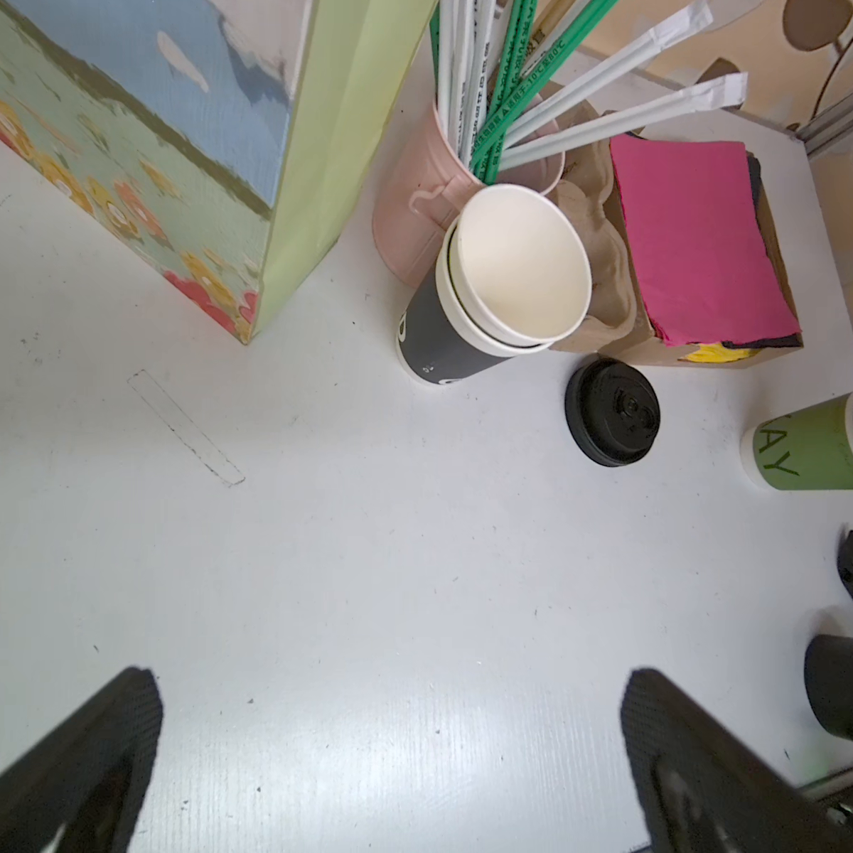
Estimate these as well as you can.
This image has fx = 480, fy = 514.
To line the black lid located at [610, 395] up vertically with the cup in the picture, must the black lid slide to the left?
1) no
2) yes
2)
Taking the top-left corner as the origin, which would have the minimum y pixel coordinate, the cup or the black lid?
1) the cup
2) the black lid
1)
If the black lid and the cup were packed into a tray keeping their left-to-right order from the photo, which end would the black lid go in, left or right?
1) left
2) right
2)
